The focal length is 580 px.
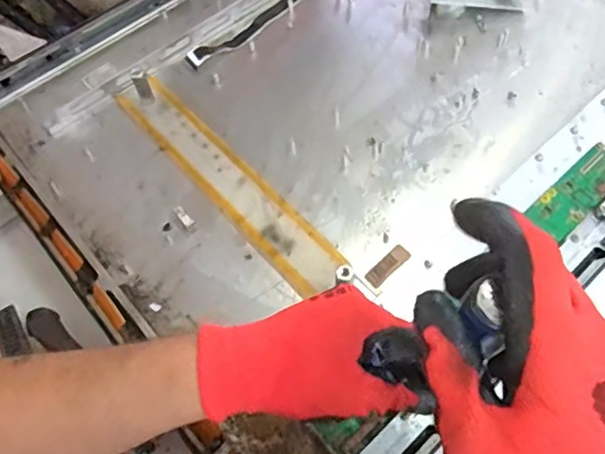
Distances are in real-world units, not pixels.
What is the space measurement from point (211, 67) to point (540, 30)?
39.9 cm

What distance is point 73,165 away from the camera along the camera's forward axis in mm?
621

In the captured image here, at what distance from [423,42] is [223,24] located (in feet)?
0.802

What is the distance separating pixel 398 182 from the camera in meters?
0.594

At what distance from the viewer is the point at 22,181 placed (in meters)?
0.584

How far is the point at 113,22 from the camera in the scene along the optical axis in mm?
704

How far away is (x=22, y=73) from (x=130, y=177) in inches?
8.04

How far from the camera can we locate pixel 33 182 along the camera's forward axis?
612 millimetres

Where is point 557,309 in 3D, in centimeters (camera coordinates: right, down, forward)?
(9.9, 3.1, 22.5)

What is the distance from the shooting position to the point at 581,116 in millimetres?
612

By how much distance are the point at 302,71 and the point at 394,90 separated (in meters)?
0.110

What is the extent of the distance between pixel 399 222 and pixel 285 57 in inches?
10.10

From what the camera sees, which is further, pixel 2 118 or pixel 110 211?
pixel 2 118

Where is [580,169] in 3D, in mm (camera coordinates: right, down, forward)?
(277, -59, 570)

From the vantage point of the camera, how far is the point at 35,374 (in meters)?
0.351

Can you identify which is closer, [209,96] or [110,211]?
[110,211]

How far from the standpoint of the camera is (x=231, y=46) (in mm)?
694

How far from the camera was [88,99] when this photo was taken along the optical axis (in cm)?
64.8

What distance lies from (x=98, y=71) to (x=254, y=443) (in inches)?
18.24

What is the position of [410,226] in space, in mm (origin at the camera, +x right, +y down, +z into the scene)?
(106, -3, 566)
